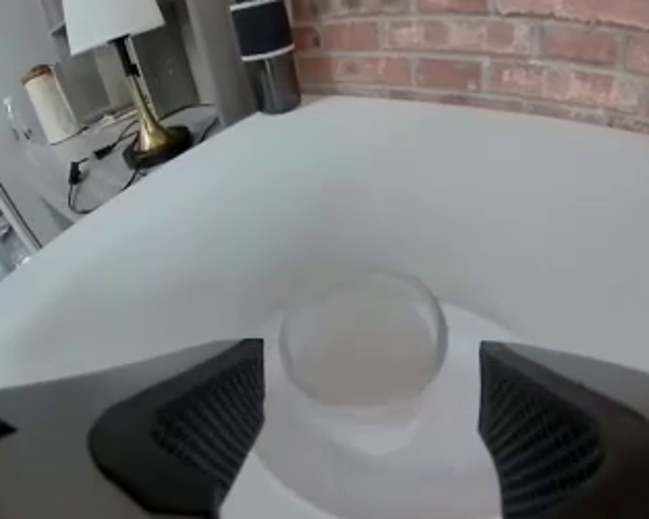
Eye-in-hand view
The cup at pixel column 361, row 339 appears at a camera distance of 19.4 centimetres.
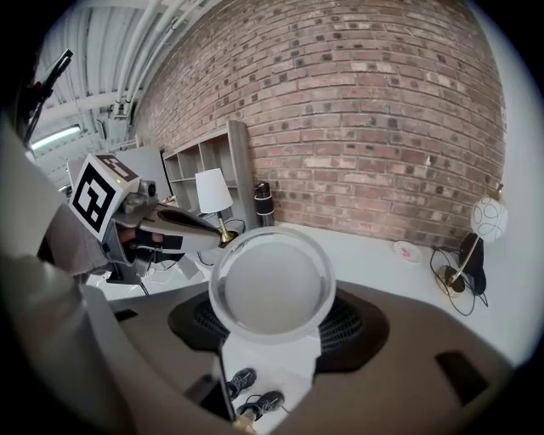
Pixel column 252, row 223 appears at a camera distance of 77.3 centimetres.
